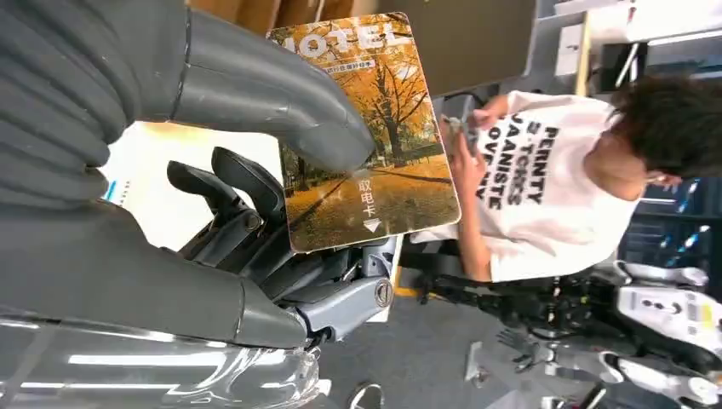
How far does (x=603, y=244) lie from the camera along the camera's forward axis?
2.883 ft

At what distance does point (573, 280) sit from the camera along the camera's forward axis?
185.6cm

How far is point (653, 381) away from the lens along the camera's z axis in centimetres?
142.8

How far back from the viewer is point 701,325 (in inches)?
57.31

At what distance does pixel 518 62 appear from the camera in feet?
1.105
